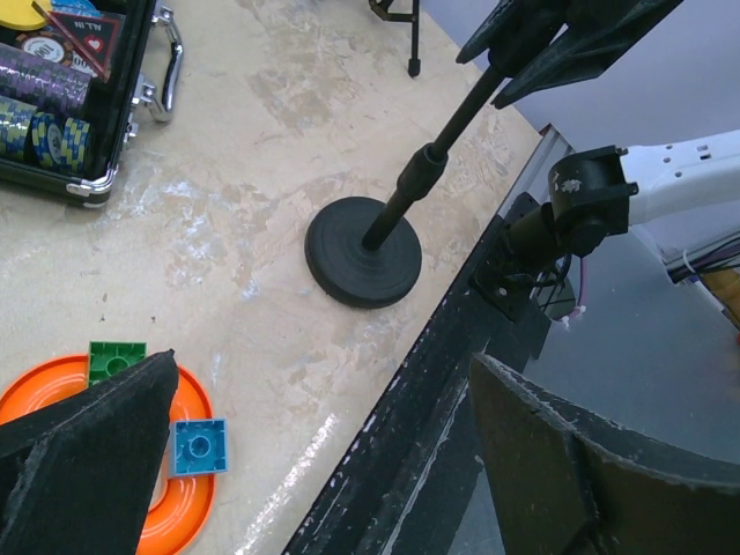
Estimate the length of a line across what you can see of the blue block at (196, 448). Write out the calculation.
Physical size ≈ 3.2 cm
Endpoints: (194, 420), (198, 474)
Size in pixels = √((198 − 194)² + (474 − 420)²) = 54 px
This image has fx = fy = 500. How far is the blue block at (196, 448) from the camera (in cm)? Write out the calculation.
Distance = focal length × physical size / size in pixels = 500 × 3.2 / 54 = 29.6 cm
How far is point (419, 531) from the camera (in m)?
0.38
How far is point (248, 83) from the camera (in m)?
0.49
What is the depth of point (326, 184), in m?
0.49
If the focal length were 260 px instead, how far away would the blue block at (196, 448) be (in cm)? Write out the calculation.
Distance = focal length × physical size / size in pixels = 260 × 3.2 / 54 = 15.4 cm
